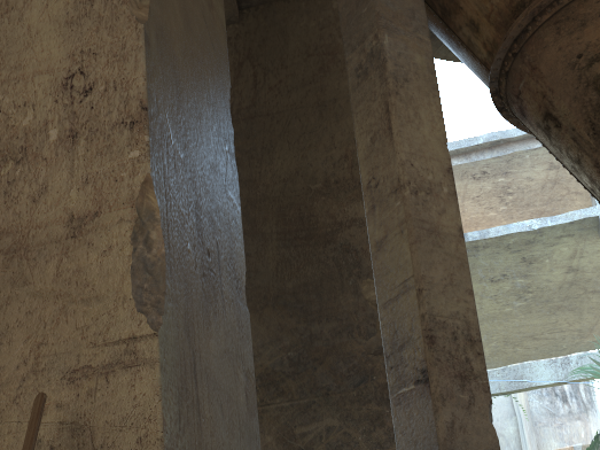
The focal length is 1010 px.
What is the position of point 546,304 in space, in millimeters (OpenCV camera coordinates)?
(11230, 3700, 46843)

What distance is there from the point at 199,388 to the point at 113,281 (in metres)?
0.48

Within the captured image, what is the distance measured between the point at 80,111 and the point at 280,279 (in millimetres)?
3640

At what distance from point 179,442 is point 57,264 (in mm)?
719

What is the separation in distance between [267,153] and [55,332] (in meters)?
4.45

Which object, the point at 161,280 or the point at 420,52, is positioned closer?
the point at 161,280

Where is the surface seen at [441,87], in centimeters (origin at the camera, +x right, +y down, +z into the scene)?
(308, -296, 2305)

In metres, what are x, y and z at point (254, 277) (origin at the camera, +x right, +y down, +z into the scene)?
(-0.32, 0.37, 7.07)

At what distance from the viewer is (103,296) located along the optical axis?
124 inches

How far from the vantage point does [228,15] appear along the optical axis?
8.00 metres

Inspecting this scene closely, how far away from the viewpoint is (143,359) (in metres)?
3.03

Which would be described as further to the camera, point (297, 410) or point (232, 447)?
point (297, 410)

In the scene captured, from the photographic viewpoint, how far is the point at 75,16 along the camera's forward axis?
370 centimetres

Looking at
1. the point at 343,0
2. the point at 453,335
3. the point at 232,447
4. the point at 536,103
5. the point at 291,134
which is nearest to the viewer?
the point at 232,447

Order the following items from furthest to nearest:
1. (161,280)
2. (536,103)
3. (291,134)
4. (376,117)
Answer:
(291,134) → (536,103) → (376,117) → (161,280)

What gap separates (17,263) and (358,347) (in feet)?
12.0

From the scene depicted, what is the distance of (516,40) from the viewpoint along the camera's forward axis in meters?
6.21

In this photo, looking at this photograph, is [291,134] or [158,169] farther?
[291,134]

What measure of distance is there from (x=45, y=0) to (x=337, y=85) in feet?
13.1

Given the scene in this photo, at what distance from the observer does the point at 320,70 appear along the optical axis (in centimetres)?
768

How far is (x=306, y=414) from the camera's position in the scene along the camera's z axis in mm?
6524

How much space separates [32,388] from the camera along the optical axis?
3080mm

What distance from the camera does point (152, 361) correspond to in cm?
302
